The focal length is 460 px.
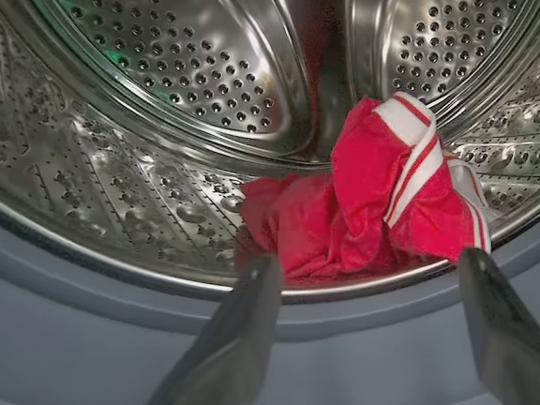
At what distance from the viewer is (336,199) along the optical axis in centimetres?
25.1

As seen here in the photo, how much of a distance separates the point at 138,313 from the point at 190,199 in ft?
0.809

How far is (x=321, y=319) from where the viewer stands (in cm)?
22.2

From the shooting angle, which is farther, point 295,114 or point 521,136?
point 295,114

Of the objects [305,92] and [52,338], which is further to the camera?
[305,92]

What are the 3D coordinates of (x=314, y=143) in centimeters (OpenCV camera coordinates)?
(4.7, -6.3, 49.7)

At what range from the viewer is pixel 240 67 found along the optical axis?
1.542ft

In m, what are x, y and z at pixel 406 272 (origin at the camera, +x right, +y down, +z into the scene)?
(0.068, 0.036, 0.226)

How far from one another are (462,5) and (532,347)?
41.5cm

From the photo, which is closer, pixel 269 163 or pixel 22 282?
pixel 22 282

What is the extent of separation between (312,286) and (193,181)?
0.258 m

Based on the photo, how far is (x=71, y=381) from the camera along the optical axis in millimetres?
173

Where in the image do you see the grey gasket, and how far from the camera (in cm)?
[64, 362], 17.7 cm

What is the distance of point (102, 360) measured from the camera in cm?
18.4

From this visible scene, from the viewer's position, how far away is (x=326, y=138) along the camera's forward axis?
19.07 inches

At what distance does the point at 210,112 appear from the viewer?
50.4 cm

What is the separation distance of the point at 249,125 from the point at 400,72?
16.9 centimetres

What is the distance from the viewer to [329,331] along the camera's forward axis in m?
0.214
